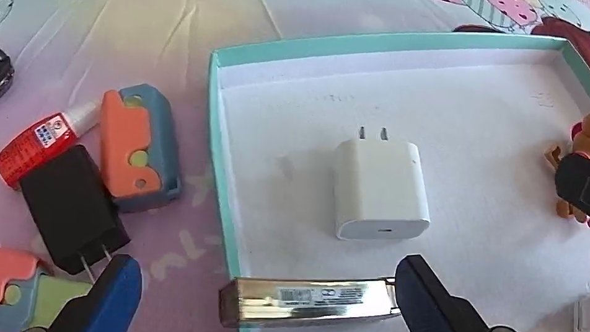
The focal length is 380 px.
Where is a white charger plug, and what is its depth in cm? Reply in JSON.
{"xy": [382, 201], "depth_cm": 15.9}
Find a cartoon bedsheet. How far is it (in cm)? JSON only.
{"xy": [151, 27], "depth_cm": 25.4}
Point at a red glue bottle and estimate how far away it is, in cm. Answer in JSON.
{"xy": [41, 142], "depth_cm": 18.7}
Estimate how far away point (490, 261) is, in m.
0.170
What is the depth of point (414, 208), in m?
0.158
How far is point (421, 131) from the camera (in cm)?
21.1
